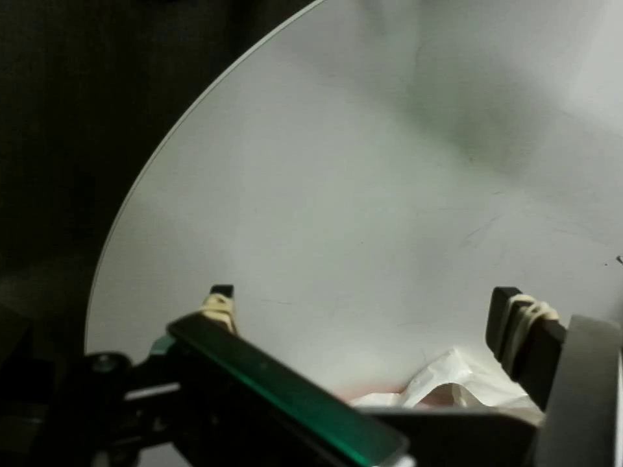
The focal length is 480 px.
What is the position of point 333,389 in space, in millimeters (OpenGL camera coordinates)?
(23, -167, -512)

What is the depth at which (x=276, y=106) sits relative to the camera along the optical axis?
1.207 feet

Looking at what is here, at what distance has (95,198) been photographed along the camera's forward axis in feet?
4.835

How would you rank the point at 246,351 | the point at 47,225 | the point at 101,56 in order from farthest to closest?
1. the point at 47,225
2. the point at 101,56
3. the point at 246,351

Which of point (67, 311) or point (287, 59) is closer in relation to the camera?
point (287, 59)

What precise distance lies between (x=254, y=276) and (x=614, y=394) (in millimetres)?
359

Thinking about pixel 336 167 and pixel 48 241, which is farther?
pixel 48 241

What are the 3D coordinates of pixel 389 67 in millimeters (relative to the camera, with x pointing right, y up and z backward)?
(57, 124, -361)

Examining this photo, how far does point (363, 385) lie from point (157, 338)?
221mm

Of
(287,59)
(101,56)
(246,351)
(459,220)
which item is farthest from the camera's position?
(101,56)

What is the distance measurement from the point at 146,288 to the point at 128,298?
2.2 centimetres

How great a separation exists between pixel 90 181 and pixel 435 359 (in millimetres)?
1286

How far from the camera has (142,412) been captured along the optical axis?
10.4cm

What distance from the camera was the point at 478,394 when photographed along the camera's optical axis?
0.512 meters

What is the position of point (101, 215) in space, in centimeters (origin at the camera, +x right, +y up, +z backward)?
(-68.4, 6.0, -150.1)

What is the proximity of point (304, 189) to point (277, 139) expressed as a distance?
0.158ft

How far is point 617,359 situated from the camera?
0.120 meters

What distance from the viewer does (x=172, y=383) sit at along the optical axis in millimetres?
106

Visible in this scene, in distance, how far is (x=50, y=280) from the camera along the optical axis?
1.610m

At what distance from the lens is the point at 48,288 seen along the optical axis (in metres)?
1.627

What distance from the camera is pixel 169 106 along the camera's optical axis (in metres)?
1.354

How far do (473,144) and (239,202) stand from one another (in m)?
0.196

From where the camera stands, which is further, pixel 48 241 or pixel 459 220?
pixel 48 241
